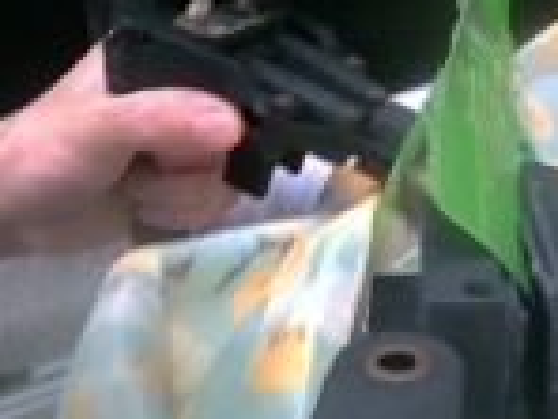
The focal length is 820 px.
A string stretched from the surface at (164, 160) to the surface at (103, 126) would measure two centimetres.
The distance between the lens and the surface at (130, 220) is thirty-two centimetres.
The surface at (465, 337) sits eight centimetres from the camera.
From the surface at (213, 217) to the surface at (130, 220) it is three centimetres.
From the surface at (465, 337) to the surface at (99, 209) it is twenty-five centimetres.
